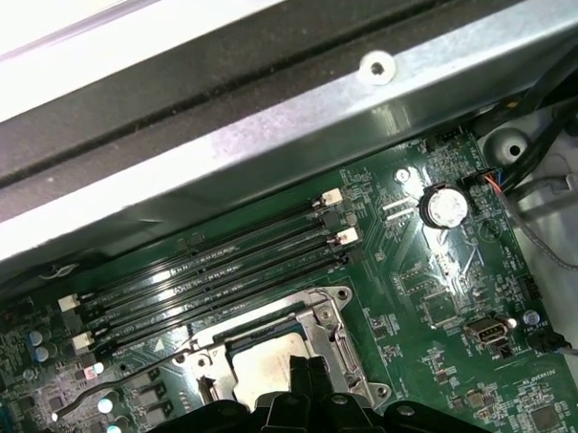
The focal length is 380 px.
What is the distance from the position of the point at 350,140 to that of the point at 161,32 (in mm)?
150

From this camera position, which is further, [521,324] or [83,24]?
[83,24]

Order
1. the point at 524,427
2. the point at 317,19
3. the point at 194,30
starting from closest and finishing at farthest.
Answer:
the point at 317,19 < the point at 524,427 < the point at 194,30

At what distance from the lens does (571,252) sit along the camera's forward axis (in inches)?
8.30

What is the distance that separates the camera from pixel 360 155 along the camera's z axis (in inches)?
7.83

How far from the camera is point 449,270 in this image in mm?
199

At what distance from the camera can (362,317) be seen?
0.655 feet

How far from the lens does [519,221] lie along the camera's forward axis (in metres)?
0.18

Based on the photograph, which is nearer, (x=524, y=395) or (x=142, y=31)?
(x=524, y=395)

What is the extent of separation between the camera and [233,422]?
0.319ft

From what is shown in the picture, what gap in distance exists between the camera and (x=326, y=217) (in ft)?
0.59

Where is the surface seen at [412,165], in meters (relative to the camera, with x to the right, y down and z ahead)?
(0.065, -0.027, 0.201)

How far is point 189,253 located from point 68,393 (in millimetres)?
103

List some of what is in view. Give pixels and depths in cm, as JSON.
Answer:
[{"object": "case wall", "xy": [267, 123], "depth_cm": 5.4}, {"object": "cpu", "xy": [256, 371], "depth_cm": 19.2}]

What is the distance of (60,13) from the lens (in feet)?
0.75

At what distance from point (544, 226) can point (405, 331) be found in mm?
100

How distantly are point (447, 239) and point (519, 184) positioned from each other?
0.196 feet

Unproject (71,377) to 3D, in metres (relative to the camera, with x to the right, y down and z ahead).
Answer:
(-0.120, 0.088, 0.203)
